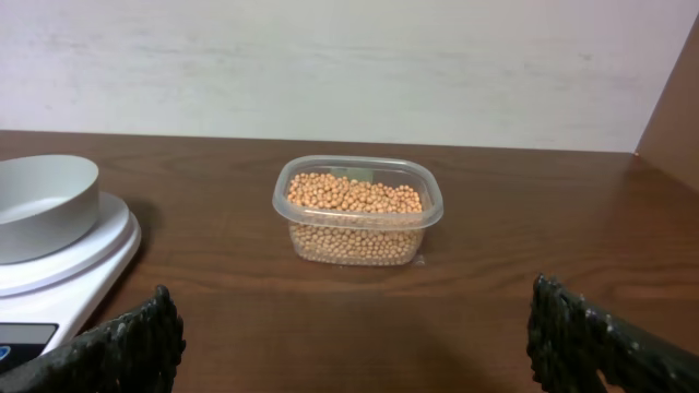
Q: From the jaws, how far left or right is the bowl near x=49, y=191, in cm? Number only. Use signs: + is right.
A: -29.4
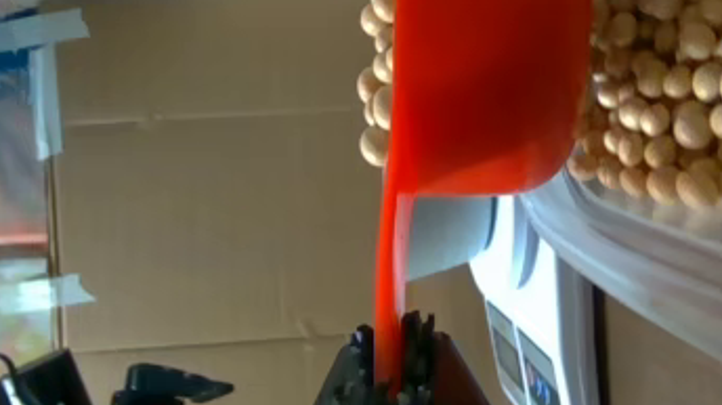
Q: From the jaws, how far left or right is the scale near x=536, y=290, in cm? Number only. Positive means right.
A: 7.5
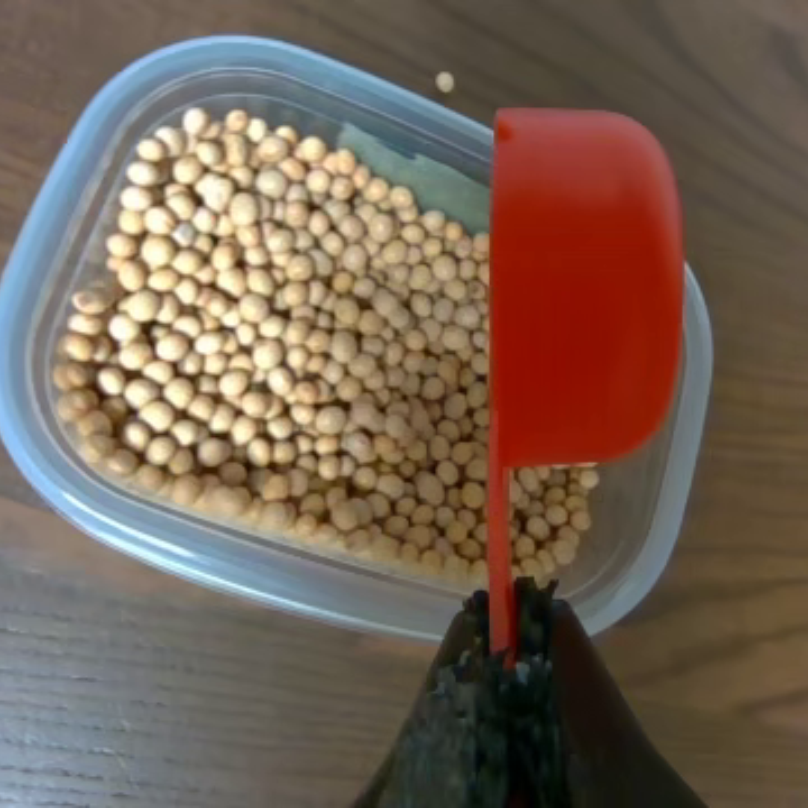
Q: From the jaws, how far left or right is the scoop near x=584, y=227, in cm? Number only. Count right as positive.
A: 1.3
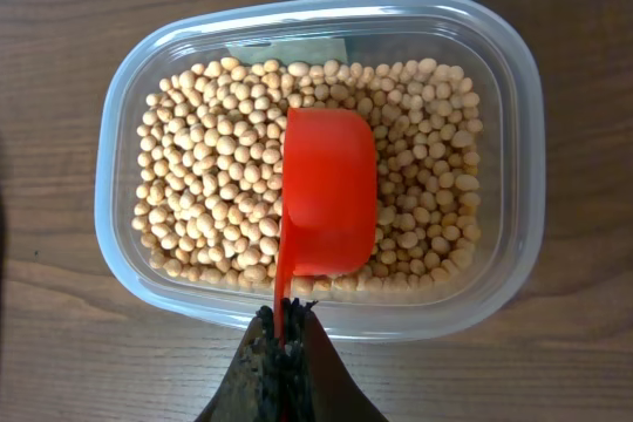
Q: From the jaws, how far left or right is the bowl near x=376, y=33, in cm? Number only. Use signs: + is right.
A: 3.9
